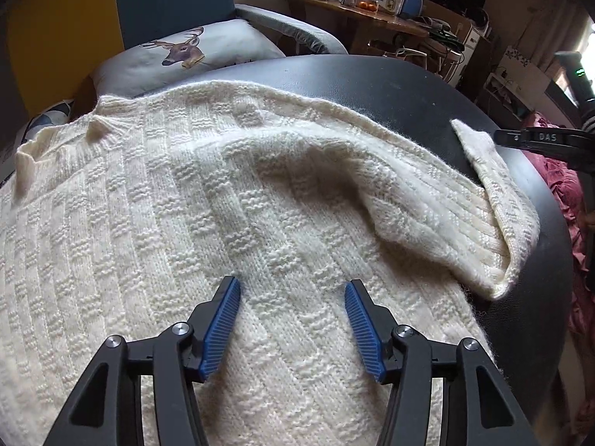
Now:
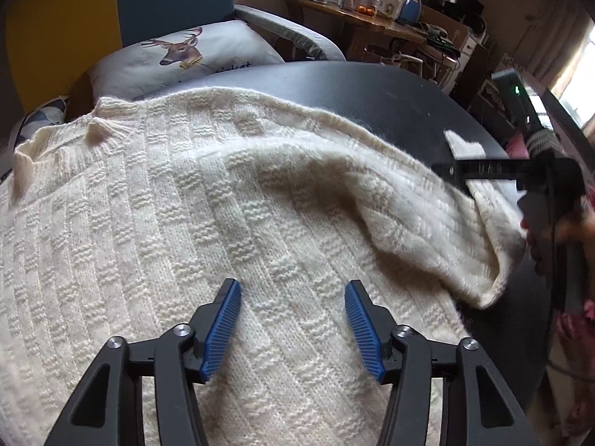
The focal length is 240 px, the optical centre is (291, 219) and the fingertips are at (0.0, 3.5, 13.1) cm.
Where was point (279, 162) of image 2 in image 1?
[277, 150]
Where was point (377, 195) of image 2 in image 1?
[380, 181]
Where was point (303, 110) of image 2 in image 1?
[303, 100]
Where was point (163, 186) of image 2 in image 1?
[160, 178]
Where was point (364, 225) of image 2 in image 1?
[367, 213]
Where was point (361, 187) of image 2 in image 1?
[363, 174]
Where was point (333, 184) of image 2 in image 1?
[333, 171]
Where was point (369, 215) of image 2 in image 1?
[371, 202]
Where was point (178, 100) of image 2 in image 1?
[177, 95]
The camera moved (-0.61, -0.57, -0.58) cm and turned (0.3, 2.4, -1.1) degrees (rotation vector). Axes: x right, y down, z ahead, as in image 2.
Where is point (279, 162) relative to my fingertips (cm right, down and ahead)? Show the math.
Match in image 1: (277, 150)
Lens distortion: small
Corrected for the turn = (277, 150) rotated by (-0.3, -2.4, 1.1) degrees = (268, 151)
Disparity in x = 268 − 279 = -11 px
Pixels from centre = 268 − 291 = -23 px
Depth = (focal length × move right − pixels from centre × move ahead) / disparity = (240 × (-0.61) − (-23) × (-0.58)) / (-11) = (-146.4 − 13.34) / (-11) = -159.74 / (-11) = 14.5 cm
Right of the camera = (x − centre x) × depth / focal length = (279 − 291) × 14.5 / 240 = -0.7 cm
Down from the camera = (y − centre y) × depth / focal length = (162 − 219) × 14.5 / 240 = -3.4 cm
Offset = (right, down, depth) − fingertips = (-0.7, -3.4, 14.5) − (0.0, 3.5, 13.1) = (-0.7, -6.9, 1.4) cm
Between the fingers? no
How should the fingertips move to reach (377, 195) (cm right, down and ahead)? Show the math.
Match in image 1: (380, 181)
Lens distortion: small
Corrected for the turn = (380, 181) rotated by (-0.3, -2.4, 1.1) degrees = (369, 184)
Disparity in y = 184 − 195 = -11 px
Pixels from centre = 184 − 219 = -35 px
Depth = (focal length × move down − pixels from centre × move ahead) / disparity = (240 × (-0.57) − (-35) × (-0.58)) / (-11) = (-136.8 − 20.3) / (-11) = -157.1 / (-11) = 14.3 cm
Right of the camera ≈ 5.4 cm
Down from the camera ≈ -1.5 cm
Offset = (right, down, depth) − fingertips = (5.4, -1.5, 14.3) − (0.0, 3.5, 13.1) = (5.4, -5.0, 1.2) cm
Between the fingers? no
